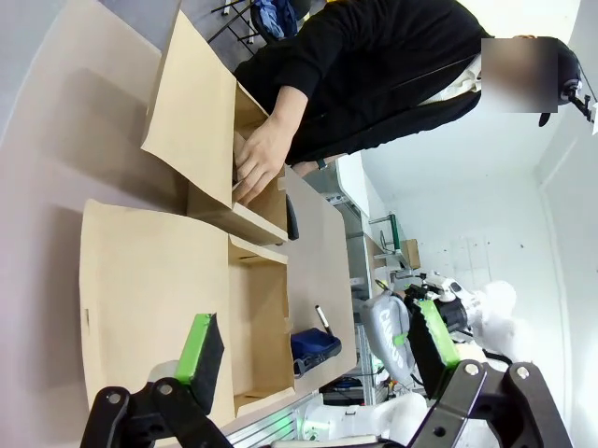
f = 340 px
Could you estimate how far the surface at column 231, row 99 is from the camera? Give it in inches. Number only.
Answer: 20.0
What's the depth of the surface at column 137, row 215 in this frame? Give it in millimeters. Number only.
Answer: 324
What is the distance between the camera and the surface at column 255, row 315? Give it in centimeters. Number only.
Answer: 60.1
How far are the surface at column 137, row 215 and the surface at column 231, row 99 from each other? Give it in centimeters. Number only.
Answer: 27.3
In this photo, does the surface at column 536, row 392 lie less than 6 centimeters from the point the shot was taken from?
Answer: No
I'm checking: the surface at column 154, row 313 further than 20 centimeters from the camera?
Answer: Yes
